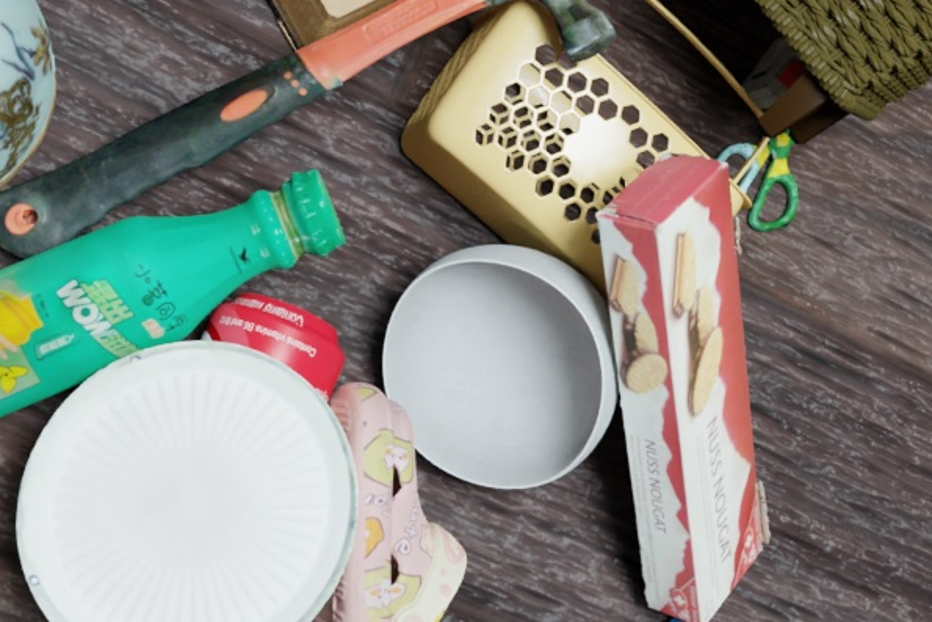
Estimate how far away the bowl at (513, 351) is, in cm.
80.2
